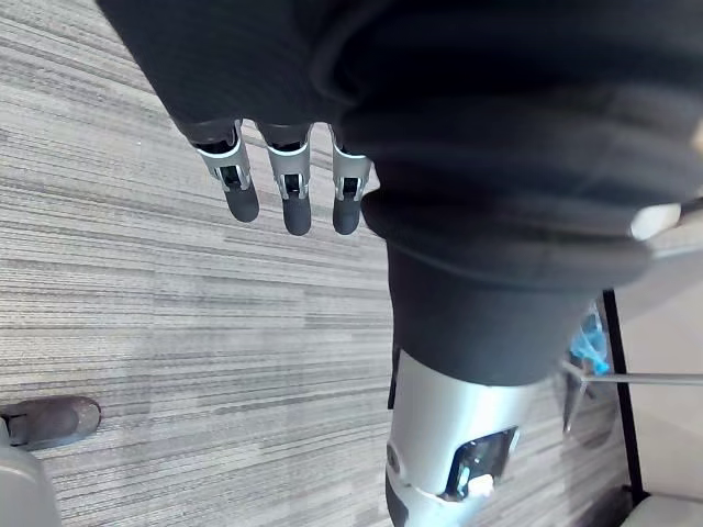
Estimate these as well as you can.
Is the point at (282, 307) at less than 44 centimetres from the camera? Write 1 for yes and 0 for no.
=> 0
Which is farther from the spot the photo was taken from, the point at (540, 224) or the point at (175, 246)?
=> The point at (175, 246).
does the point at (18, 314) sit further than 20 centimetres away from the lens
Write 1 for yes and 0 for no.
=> 1
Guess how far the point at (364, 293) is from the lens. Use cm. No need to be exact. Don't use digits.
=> Seventy-eight centimetres.
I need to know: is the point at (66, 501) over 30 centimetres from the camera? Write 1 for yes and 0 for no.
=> 1
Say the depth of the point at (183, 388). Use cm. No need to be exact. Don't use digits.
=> Fifty-four centimetres.
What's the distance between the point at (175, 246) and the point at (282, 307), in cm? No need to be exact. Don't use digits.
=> Twenty-two centimetres.
